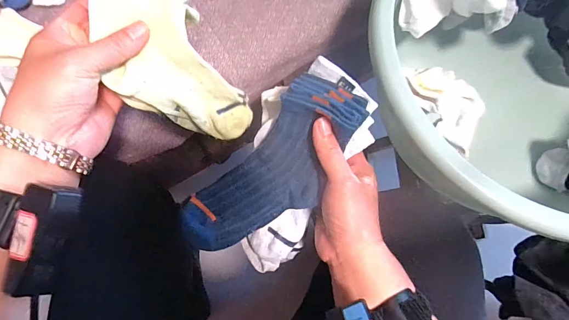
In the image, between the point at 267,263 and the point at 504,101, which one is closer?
the point at 267,263

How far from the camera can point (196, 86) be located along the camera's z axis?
308 millimetres

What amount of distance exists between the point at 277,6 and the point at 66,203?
340mm

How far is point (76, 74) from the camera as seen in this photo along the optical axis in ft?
0.79

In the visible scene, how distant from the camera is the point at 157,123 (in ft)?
1.41

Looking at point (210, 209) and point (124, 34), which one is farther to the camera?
point (210, 209)

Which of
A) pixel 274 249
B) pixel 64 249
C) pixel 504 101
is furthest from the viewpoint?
pixel 504 101

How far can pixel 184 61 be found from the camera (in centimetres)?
29.2

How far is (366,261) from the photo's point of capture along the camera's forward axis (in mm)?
296

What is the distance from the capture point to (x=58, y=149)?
0.814 ft

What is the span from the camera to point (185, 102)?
0.31m

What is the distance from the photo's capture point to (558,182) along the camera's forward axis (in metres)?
0.44

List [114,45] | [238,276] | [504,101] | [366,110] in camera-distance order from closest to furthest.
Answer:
[114,45]
[366,110]
[504,101]
[238,276]

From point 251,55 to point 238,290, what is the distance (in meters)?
0.54

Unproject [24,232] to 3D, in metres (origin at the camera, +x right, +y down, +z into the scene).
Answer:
(-0.159, 0.044, 0.215)

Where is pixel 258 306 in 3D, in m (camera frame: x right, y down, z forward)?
(-0.056, 0.314, 0.755)

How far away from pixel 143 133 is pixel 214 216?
0.16 meters

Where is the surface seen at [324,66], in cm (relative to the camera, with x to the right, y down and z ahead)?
(3.7, -8.6, 32.1)

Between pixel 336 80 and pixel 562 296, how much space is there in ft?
1.14

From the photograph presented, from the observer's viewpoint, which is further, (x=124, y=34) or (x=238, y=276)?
(x=238, y=276)

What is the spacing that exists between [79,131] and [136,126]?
0.16 metres

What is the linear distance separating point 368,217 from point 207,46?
0.28 m

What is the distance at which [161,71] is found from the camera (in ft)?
0.94
